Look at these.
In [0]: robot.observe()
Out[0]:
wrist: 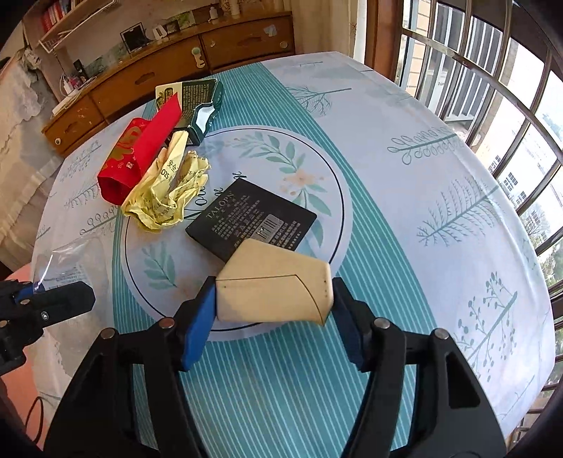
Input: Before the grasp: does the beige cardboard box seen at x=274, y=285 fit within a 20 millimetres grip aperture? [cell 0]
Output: no
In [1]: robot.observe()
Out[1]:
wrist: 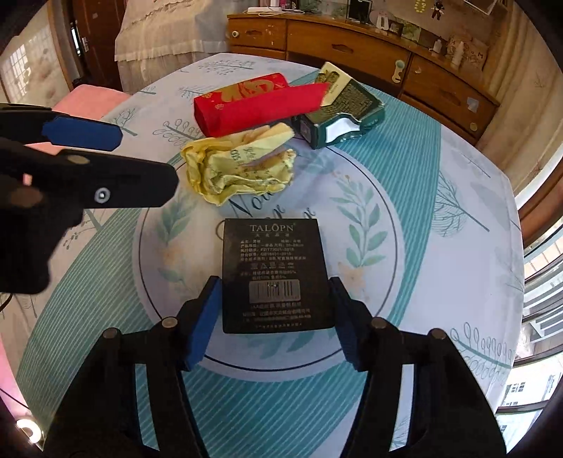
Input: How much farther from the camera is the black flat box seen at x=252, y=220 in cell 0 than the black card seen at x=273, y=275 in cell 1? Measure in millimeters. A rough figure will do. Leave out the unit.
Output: 36
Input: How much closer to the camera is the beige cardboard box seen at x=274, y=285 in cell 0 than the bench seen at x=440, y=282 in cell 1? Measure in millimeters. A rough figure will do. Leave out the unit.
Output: 24
